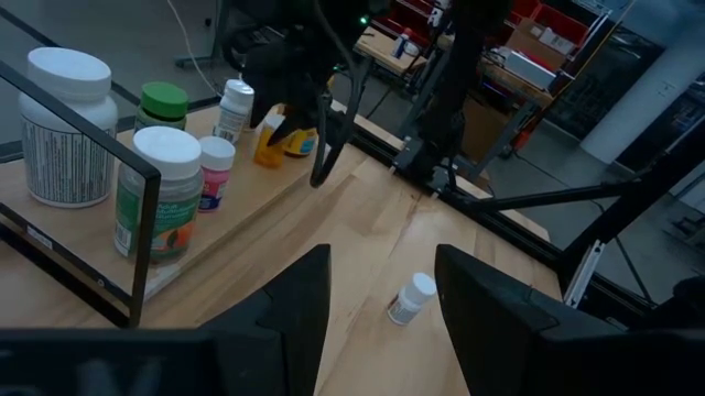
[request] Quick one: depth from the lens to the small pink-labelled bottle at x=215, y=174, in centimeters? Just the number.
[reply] 37.1
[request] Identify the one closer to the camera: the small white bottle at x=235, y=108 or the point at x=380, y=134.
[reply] small white bottle at x=235, y=108
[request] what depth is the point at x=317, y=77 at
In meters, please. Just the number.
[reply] 0.384
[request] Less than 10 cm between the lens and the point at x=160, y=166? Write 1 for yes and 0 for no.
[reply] 0
